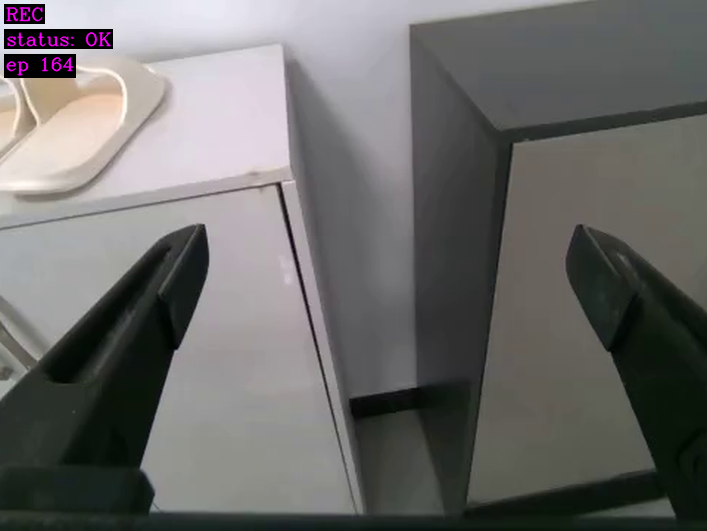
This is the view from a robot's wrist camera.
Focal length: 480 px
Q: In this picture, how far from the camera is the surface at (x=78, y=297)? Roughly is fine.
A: 38 centimeters.
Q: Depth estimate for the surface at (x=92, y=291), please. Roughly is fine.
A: Around 39 centimeters.
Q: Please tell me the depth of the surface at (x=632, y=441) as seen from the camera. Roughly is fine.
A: Estimated at 69 centimeters.
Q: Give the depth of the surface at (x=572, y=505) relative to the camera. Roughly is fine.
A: That's 76 centimeters.
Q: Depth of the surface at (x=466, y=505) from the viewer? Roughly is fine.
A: The camera is 73 centimeters from the surface at (x=466, y=505).
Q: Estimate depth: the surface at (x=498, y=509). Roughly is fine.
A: Close to 74 centimeters.
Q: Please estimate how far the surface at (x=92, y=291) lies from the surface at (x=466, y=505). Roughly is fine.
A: Straight line: 62 centimeters.
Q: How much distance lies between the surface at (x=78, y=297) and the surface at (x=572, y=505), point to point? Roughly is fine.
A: Around 77 centimeters, point to point.
